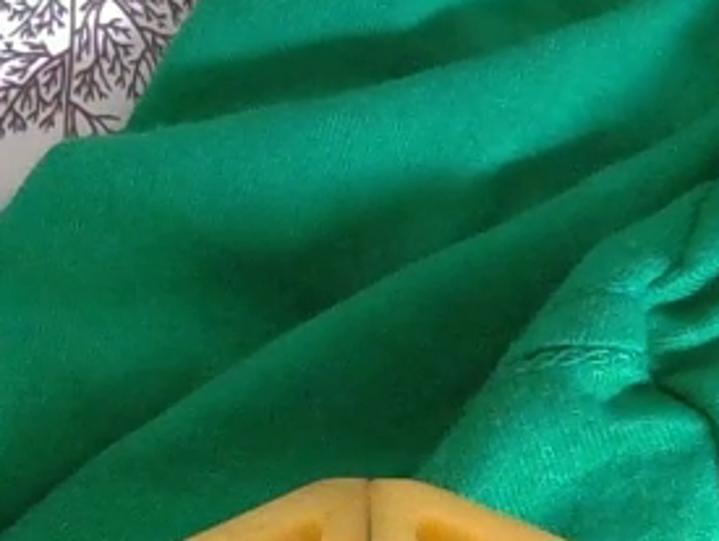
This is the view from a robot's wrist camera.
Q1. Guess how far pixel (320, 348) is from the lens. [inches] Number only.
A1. 4.4

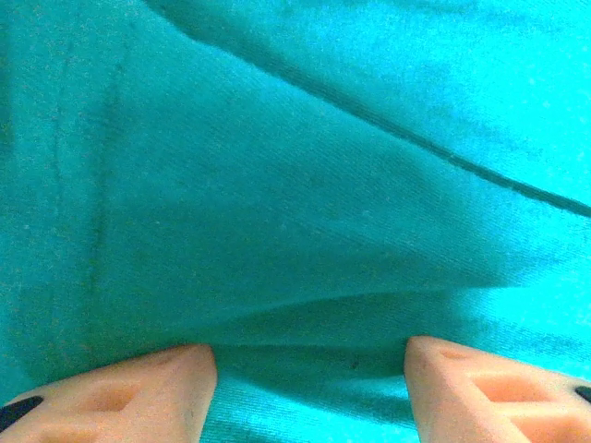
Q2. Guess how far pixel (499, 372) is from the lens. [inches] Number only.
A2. 2.8

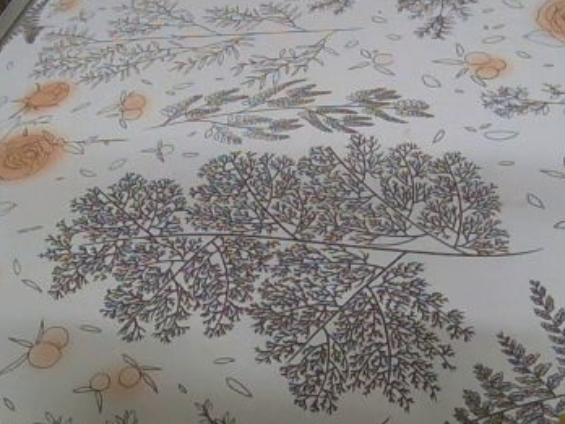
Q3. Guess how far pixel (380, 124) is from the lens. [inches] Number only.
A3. 9.5

